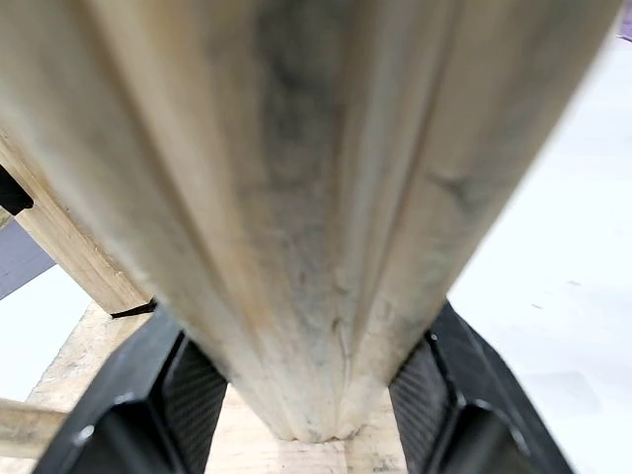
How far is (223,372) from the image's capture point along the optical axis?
71 millimetres

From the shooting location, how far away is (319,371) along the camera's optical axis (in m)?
0.067

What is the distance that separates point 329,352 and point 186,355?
2.9 centimetres

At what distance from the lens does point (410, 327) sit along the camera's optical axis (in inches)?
2.33

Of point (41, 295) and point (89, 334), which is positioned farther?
point (41, 295)

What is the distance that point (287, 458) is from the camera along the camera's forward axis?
0.109 metres

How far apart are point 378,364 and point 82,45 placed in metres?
0.068

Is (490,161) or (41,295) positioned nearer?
(490,161)

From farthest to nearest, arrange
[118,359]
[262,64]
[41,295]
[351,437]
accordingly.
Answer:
1. [41,295]
2. [351,437]
3. [118,359]
4. [262,64]

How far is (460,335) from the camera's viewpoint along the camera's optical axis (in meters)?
0.060

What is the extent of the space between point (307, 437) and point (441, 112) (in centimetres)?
10.9

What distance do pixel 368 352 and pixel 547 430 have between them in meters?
0.033

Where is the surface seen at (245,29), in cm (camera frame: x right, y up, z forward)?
(-0.7, 2.1, 2.8)

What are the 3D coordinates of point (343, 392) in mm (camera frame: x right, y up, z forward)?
(7, -36, 76)

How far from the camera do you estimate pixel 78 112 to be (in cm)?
3.1

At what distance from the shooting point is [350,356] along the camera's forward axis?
0.207ft

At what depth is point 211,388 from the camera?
2.71 inches

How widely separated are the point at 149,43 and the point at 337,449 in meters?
0.124

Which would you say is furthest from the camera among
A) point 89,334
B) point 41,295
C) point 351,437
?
point 41,295

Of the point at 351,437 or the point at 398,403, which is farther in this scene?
the point at 351,437

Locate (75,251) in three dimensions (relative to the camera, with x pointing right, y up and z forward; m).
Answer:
(-0.162, 0.001, 0.201)

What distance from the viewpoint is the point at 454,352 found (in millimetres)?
58

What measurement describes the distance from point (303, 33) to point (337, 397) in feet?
0.256
